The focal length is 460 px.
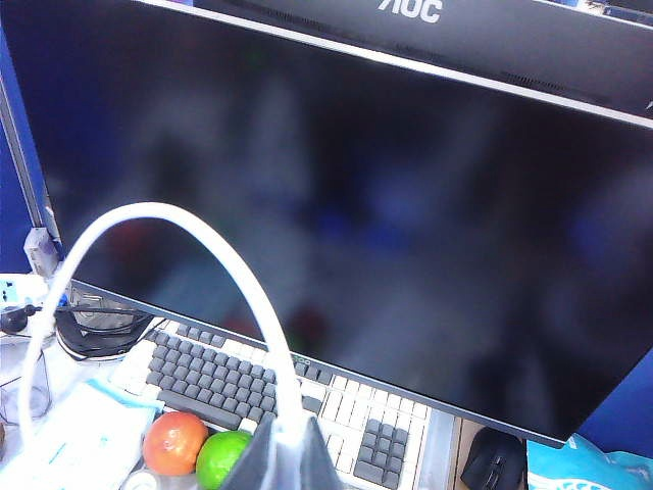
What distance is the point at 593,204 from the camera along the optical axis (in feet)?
1.138

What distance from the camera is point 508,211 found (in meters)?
0.368

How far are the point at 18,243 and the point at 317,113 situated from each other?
26.30 inches

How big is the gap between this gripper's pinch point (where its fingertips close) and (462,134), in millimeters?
290

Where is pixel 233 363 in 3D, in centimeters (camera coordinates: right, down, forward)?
(-14.4, 17.5, 67.7)

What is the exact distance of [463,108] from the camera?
329 millimetres

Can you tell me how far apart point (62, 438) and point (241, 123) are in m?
0.457

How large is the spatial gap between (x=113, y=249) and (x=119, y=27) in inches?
9.91

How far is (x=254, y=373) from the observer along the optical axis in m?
0.670

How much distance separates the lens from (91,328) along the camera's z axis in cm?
68.8

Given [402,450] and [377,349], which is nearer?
[377,349]

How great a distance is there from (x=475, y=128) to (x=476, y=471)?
0.474 metres

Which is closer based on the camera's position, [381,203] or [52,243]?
[381,203]

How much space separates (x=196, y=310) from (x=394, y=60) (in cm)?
36.6

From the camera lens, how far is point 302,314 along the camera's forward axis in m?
0.505

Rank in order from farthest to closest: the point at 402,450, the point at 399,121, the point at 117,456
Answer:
the point at 402,450 → the point at 117,456 → the point at 399,121

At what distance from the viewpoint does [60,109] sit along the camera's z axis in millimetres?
425

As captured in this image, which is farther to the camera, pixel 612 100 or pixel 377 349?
pixel 612 100

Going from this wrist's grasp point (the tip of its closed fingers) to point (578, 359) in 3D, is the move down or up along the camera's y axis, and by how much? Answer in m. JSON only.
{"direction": "down", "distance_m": 0.072}

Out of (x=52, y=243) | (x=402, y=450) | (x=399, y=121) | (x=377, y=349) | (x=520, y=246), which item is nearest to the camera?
(x=399, y=121)

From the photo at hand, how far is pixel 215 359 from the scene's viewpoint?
0.678 m

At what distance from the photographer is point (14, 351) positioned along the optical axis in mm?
655

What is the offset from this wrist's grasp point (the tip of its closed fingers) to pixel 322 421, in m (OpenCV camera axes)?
(-0.004, 0.206, 0.543)

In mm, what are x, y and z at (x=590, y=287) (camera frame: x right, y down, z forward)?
(215, 37, 390)

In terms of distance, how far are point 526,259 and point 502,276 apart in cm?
2.6

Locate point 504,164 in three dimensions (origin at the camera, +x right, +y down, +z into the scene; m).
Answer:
(0.128, -0.058, 0.346)

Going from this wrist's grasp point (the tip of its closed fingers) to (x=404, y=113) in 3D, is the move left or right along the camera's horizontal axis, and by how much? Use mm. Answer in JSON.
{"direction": "right", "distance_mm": 62}
